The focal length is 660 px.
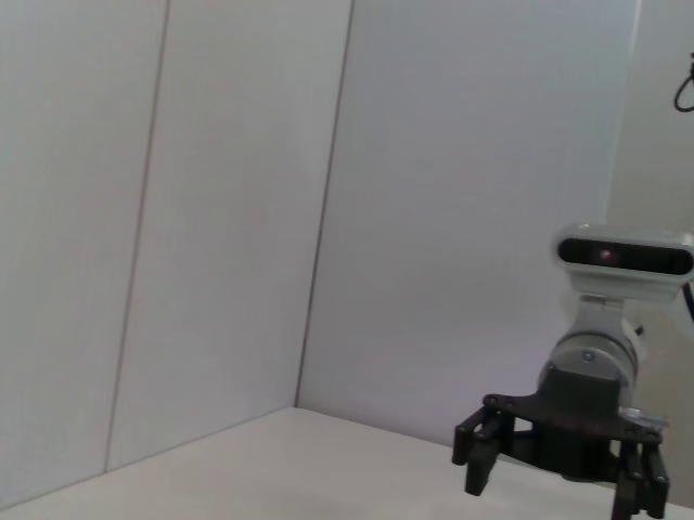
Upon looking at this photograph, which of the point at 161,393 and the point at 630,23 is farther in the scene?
the point at 630,23

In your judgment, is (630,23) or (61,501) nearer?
(61,501)

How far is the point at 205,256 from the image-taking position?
0.731 metres

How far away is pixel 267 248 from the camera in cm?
85.7

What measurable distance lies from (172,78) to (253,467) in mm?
416

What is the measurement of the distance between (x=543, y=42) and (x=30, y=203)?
2.304 feet

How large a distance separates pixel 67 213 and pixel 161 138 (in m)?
0.131

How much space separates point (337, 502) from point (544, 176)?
51.8cm

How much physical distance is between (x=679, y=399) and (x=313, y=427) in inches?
43.23

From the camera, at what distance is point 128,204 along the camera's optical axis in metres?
0.607

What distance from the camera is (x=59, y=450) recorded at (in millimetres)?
576

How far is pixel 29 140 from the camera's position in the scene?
500 millimetres

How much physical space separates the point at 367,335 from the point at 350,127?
0.315 m

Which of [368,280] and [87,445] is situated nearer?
[87,445]

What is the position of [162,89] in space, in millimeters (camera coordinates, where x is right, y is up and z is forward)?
(-168, 164, 627)

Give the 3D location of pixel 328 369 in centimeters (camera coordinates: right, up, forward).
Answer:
(-1.8, -16.1, 99.1)

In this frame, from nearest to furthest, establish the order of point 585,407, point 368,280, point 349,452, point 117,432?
point 585,407 → point 117,432 → point 349,452 → point 368,280

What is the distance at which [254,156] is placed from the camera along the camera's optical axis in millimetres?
796

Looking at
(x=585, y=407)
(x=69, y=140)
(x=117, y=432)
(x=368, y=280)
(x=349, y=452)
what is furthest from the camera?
(x=368, y=280)

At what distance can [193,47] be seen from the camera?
661 millimetres

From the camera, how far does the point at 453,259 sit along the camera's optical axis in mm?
939

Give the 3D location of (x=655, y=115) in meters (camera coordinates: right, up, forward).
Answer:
(0.746, 0.350, 1.578)

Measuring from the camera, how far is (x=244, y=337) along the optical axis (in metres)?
0.836
